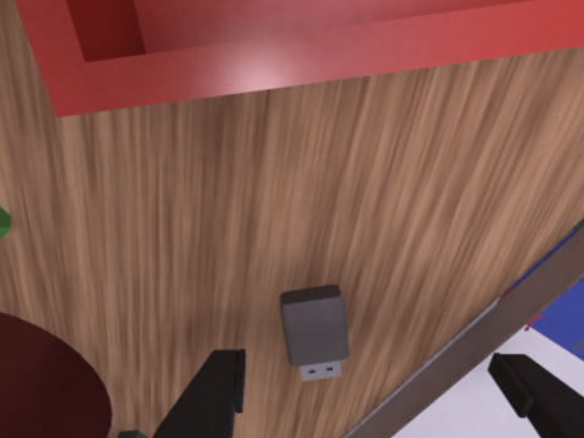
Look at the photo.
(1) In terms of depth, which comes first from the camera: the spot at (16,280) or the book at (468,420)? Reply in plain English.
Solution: The spot at (16,280) is the nearer one.
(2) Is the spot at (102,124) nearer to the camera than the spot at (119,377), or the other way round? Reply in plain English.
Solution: The spot at (102,124) is closest.
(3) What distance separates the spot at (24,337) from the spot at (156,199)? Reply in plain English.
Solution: About 6.4cm, straight-line.
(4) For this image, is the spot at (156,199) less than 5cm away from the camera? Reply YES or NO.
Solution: NO
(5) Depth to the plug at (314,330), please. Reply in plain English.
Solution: 12.2cm, roughly.
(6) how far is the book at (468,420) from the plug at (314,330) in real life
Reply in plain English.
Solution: Just about 6.6cm.
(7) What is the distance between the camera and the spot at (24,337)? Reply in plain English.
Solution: Around 11.4cm.
